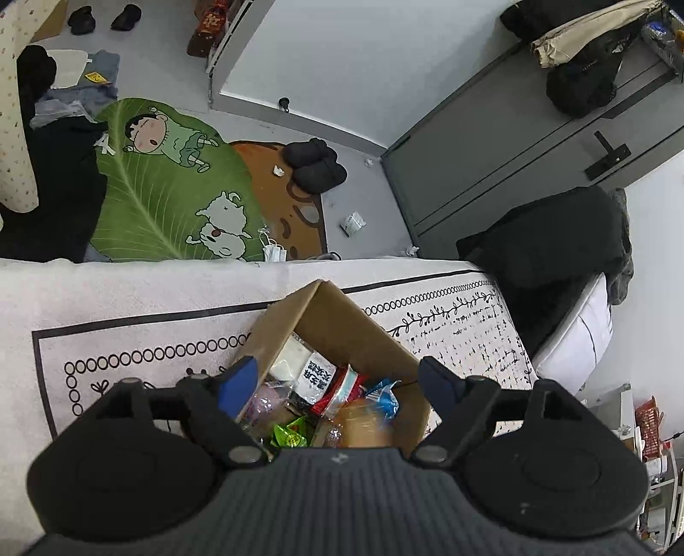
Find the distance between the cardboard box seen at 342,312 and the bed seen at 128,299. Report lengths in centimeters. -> Around 18.5 centimeters.
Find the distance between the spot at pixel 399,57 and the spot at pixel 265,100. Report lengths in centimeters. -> Around 54.1 centimeters.
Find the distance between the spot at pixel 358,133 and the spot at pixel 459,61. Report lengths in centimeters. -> Around 57.9 centimeters.
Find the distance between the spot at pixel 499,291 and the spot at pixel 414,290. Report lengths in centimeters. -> Around 31.1 centimeters.
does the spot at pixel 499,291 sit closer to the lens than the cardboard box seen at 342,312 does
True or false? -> false
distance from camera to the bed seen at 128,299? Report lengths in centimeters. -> It's roughly 22.4 centimeters from the lens.
